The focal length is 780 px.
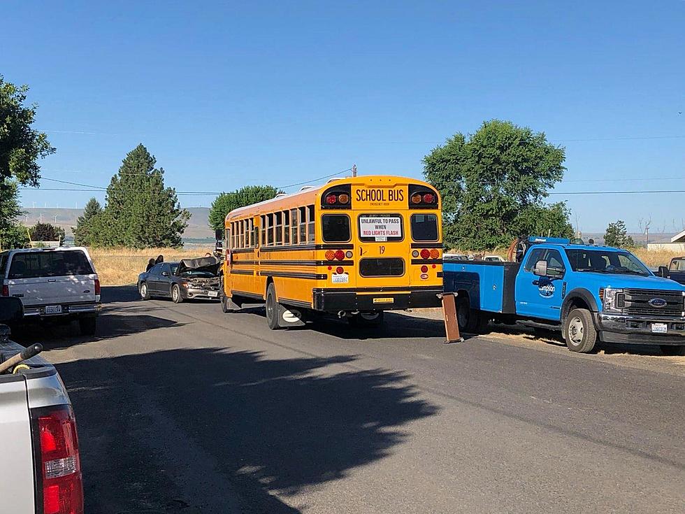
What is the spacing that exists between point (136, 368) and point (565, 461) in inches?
297

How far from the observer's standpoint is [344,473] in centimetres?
636

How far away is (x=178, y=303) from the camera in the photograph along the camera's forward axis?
28.5m

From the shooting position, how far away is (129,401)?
30.9 feet

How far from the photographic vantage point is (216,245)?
26984 millimetres

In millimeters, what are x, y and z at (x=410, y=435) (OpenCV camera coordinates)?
(665, 1738, 7621)

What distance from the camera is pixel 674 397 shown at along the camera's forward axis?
9.66 meters

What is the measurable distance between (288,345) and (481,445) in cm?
805

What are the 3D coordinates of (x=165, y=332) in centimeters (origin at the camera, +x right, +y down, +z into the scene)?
(-400, 170, 1764)

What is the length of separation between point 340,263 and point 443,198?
51996mm

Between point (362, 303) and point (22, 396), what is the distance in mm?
12850

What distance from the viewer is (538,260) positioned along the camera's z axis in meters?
15.9

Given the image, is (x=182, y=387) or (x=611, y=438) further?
(x=182, y=387)

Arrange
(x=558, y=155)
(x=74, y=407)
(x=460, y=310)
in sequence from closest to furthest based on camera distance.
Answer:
(x=74, y=407) → (x=460, y=310) → (x=558, y=155)

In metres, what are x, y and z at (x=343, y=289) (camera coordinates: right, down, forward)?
(0.02, 0.65, 15.42)

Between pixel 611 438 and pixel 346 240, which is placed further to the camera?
pixel 346 240

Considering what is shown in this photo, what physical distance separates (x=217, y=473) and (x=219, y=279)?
68.6ft

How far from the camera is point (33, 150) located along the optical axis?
26.0 meters

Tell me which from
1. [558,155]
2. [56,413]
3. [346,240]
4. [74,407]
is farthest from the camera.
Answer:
[558,155]

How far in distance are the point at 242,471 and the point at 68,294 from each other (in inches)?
427

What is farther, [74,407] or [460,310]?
[460,310]

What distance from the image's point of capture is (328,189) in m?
15.5

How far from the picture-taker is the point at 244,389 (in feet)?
33.3
